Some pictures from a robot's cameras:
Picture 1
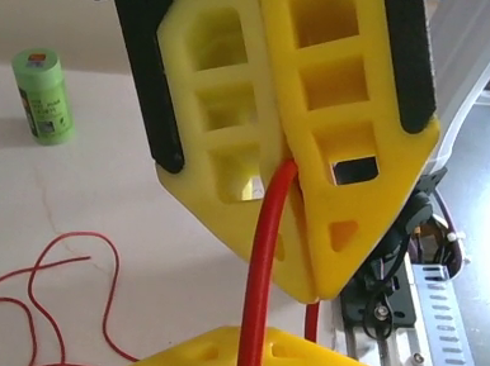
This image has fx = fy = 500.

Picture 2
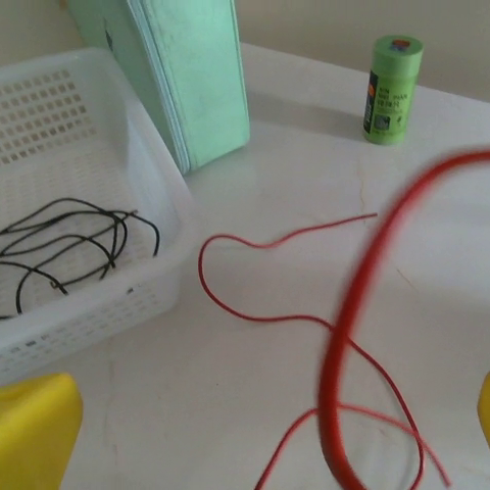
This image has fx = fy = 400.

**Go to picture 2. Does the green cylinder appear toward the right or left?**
right

